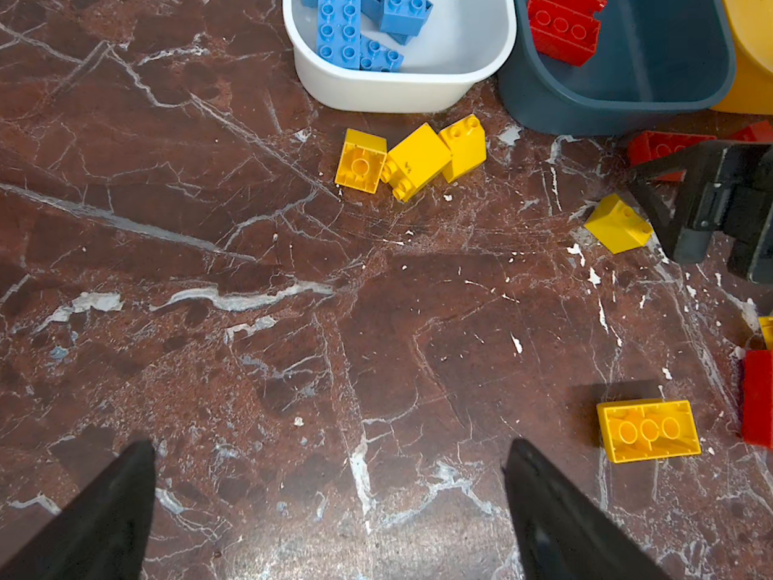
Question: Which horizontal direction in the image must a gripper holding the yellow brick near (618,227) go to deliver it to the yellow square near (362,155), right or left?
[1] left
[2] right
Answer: [1] left

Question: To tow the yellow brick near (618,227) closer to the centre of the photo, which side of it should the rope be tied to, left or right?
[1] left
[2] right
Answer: [1] left

